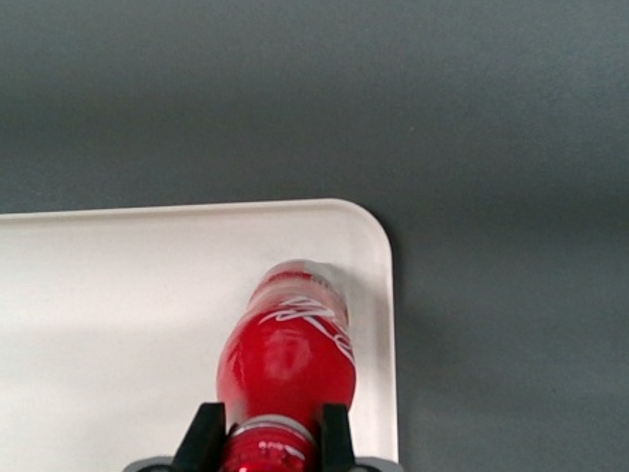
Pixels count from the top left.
Is the coke bottle near (280, 359) nearer than 80 millimetres to the camera or not? Return JSON.
Answer: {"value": false}
Please compute the straight-line distance between the tray near (24, 359) and the coke bottle near (280, 359). In millimeters, please. Return JSON.
Answer: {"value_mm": 238}
what's the real distance the spot at pixel (609, 110) to the spot at pixel (479, 255)
In millimeters, please. Return JSON.
Answer: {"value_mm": 113}
Next, the distance between the spot at pixel (399, 75) and the spot at pixel (19, 180). In millimeters, please. Return JSON.
Answer: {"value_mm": 249}
